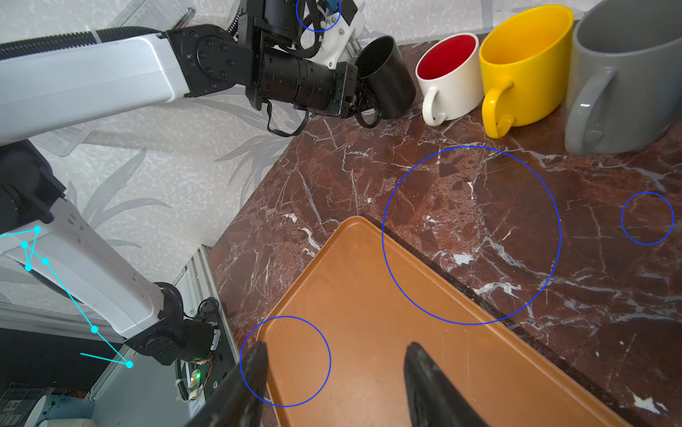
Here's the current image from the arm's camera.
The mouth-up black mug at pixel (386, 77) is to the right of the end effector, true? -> Yes
